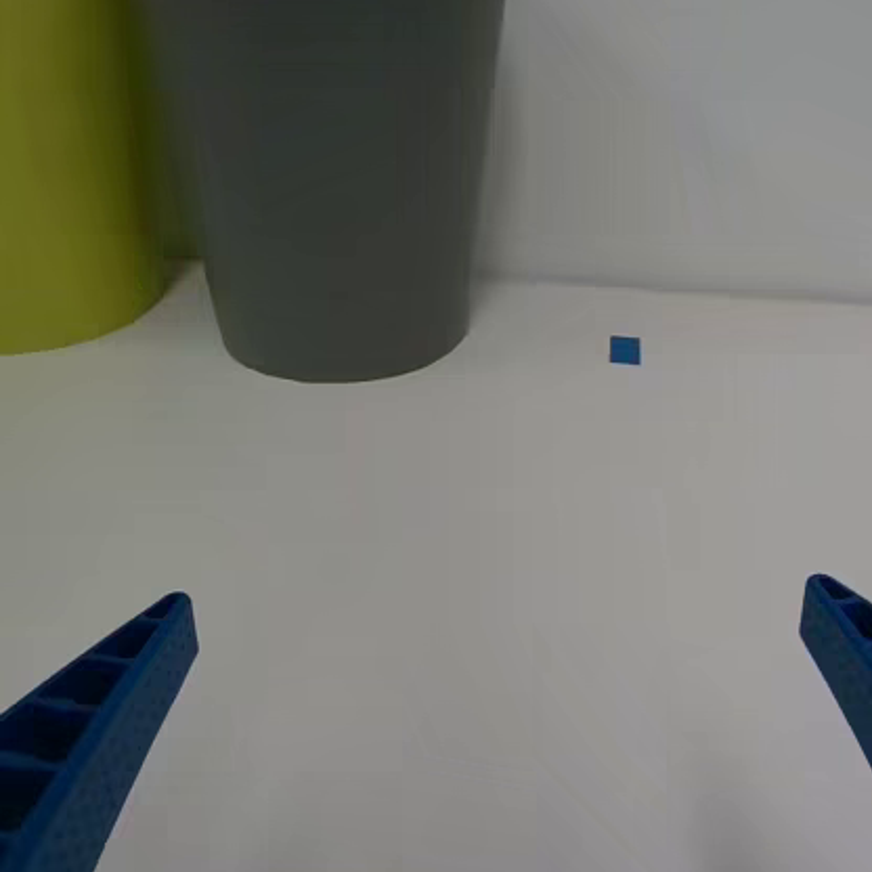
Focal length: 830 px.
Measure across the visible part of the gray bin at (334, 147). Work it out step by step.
Physical size ≈ 15.8 cm
Edges: (180, 156), (480, 166)
Size in the image = sqrt((480 - 180)^2 + (166 - 156)^2) = 300 px
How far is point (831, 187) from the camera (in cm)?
56.5
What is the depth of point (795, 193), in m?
0.570
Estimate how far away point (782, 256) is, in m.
0.593
